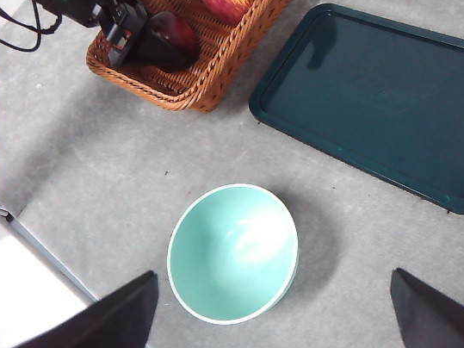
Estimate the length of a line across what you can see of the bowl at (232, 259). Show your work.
Real size ≈ 12.1 cm
Opposite edges: (232, 184), (232, 323)
Apparent size = 323 − 184 = 139 px
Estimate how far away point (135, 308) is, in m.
0.105
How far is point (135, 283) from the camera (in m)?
0.111
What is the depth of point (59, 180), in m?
0.499
